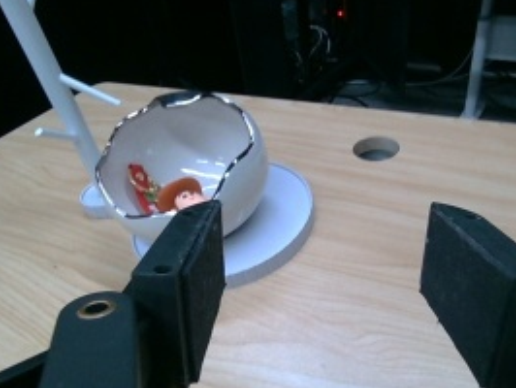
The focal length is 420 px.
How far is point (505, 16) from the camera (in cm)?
138.2
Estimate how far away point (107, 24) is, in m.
1.353
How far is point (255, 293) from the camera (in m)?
0.326
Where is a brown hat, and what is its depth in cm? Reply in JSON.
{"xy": [183, 185], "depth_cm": 35.9}
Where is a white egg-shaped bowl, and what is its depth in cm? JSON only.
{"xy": [189, 136], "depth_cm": 38.9}
